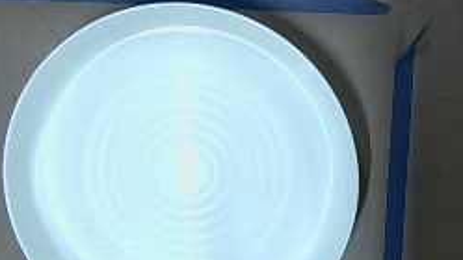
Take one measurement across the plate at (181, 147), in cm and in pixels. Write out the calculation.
Physical size ≈ 18.4 cm
Edges: (8, 135), (355, 213)
Size in the image = √((355 - 8)² + (213 - 135)²) = 356 px
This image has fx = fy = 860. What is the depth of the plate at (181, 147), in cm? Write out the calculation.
Depth = focal length · physical size / size in the image = 860 · 18.4 / 356 = 44.4 cm
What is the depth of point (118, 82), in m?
0.45
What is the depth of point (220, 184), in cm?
45.5
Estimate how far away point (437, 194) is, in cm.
45.5
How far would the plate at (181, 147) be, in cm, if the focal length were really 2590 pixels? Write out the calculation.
Depth = focal length · physical size / size in the image = 2590 · 18.4 / 356 = 133.9 cm
